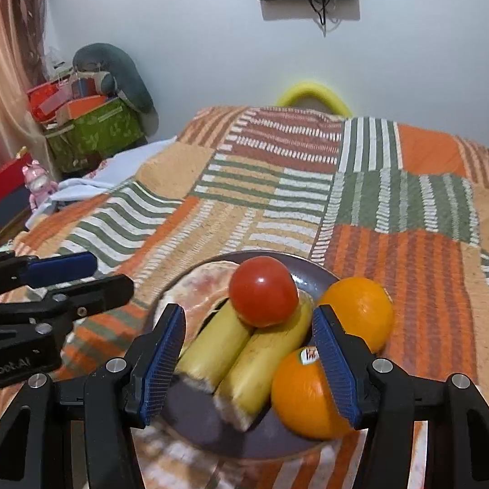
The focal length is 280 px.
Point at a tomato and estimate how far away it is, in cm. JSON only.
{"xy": [263, 292], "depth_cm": 17.9}
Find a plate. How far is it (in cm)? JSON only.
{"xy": [314, 276], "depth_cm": 25.2}
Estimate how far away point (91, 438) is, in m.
0.046
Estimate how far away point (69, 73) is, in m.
1.309
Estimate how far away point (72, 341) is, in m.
0.238
